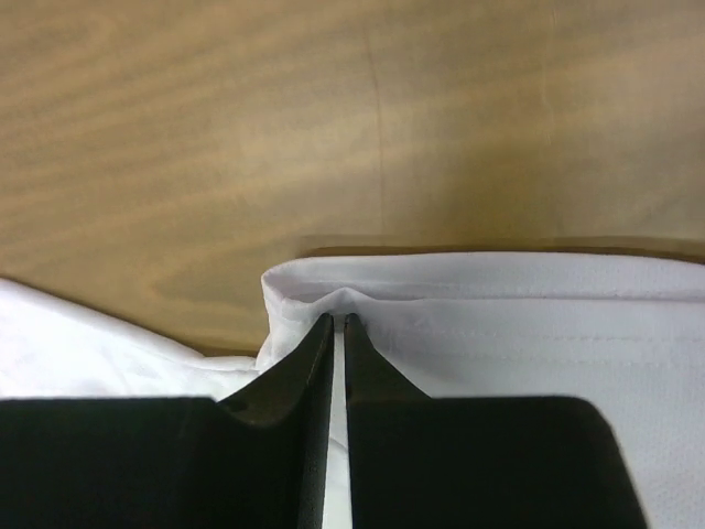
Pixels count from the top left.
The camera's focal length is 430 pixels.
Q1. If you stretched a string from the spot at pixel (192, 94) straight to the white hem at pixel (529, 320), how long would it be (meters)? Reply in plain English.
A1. From the spot at pixel (192, 94) to the white hem at pixel (529, 320) it is 0.129 m.

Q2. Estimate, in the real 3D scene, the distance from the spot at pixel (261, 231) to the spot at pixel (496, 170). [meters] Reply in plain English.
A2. The 3D distance between the spot at pixel (261, 231) and the spot at pixel (496, 170) comes to 0.080 m.

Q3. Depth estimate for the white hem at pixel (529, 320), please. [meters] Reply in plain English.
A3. The depth at the white hem at pixel (529, 320) is 0.127 m.

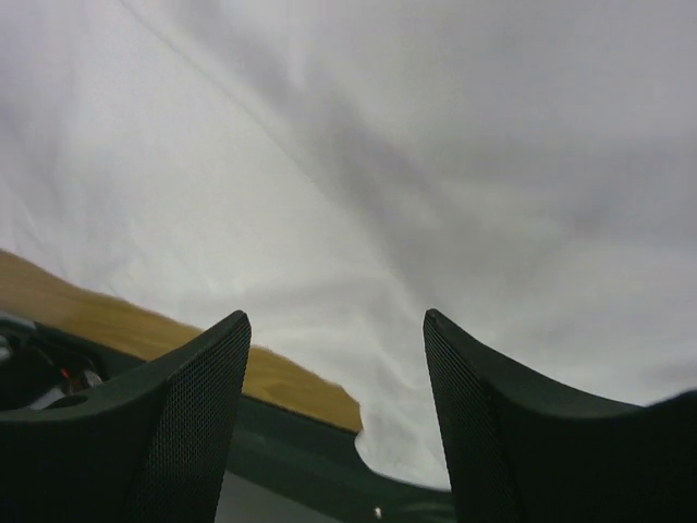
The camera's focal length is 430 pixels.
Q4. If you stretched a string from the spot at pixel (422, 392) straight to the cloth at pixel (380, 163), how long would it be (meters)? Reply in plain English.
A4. From the spot at pixel (422, 392) to the cloth at pixel (380, 163) it is 0.145 m.

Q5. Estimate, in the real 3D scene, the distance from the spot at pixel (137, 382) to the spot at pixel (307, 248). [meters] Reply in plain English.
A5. The 3D distance between the spot at pixel (137, 382) and the spot at pixel (307, 248) comes to 0.171 m.

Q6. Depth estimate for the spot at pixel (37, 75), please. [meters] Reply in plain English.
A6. The depth at the spot at pixel (37, 75) is 0.288 m.

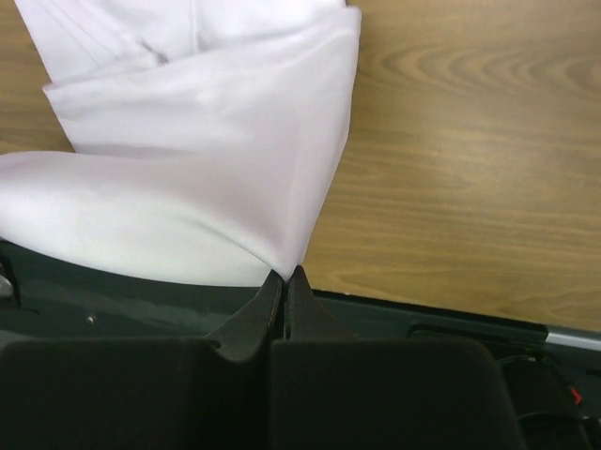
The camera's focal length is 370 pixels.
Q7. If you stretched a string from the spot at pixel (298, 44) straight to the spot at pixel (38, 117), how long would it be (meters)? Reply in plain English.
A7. From the spot at pixel (298, 44) to the spot at pixel (38, 117) it is 0.221 m.

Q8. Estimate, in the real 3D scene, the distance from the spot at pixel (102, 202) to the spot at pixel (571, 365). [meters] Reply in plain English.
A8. The 3D distance between the spot at pixel (102, 202) and the spot at pixel (571, 365) comes to 0.371 m.

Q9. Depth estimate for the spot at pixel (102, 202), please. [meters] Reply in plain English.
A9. The depth at the spot at pixel (102, 202) is 0.163 m.

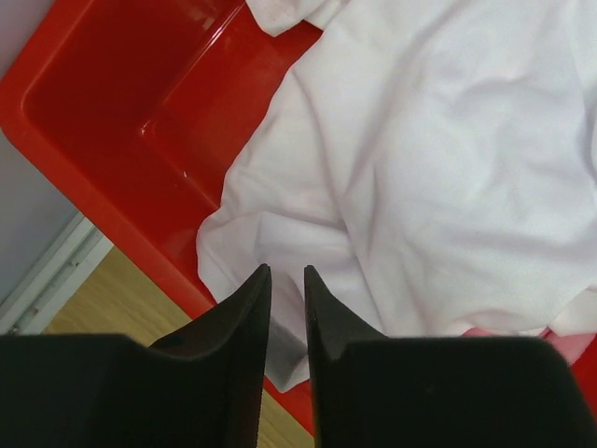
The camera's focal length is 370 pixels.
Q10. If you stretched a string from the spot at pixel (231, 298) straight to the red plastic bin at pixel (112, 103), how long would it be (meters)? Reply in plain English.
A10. From the spot at pixel (231, 298) to the red plastic bin at pixel (112, 103) it is 0.141 m.

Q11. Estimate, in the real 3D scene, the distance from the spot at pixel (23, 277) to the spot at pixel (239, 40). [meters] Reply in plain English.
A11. The 3D distance between the spot at pixel (23, 277) and the spot at pixel (239, 40) comes to 0.242 m.

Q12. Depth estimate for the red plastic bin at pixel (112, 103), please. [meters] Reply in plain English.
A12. The depth at the red plastic bin at pixel (112, 103) is 0.187 m.

